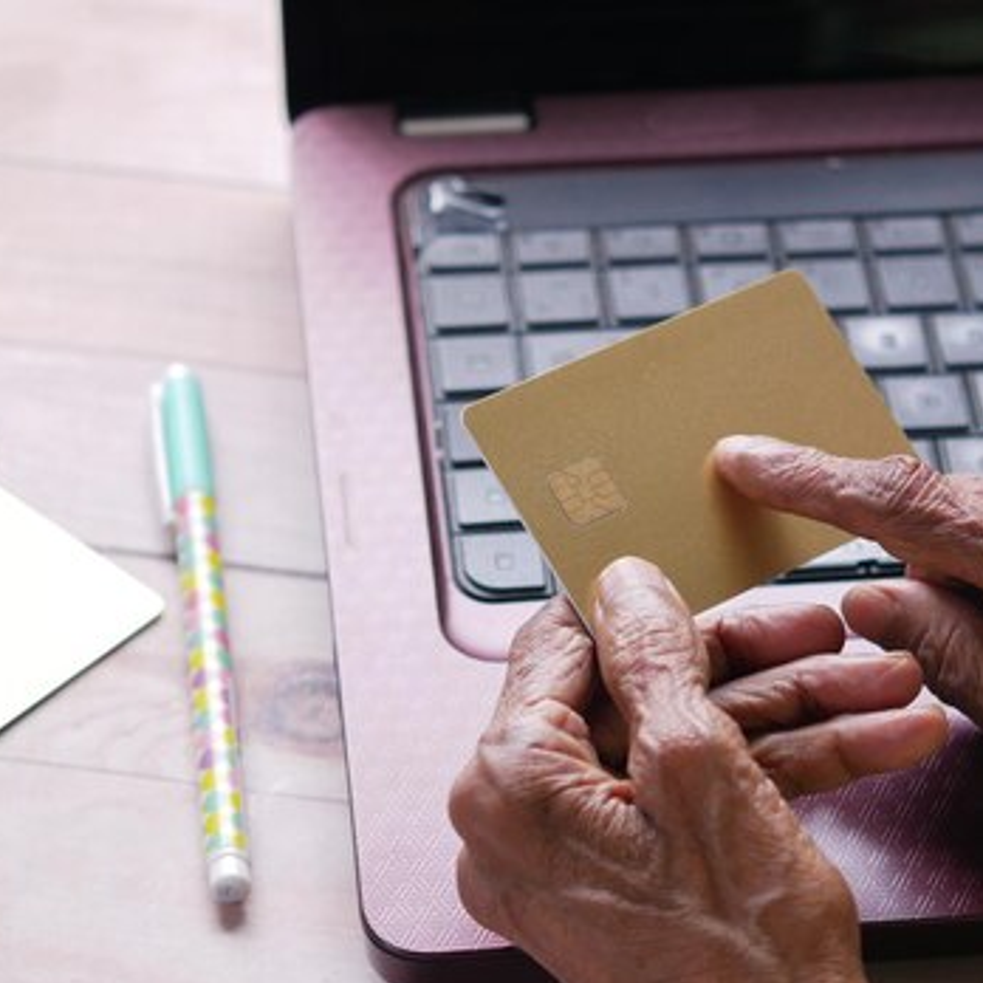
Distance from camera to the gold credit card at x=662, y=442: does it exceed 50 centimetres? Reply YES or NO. YES
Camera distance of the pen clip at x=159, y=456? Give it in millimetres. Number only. 815
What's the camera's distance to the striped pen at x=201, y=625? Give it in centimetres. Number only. 77.7
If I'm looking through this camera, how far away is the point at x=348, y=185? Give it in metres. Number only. 0.850
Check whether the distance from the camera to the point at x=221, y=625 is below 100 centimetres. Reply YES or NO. YES
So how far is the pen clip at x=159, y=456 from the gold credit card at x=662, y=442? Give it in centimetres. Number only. 15.5
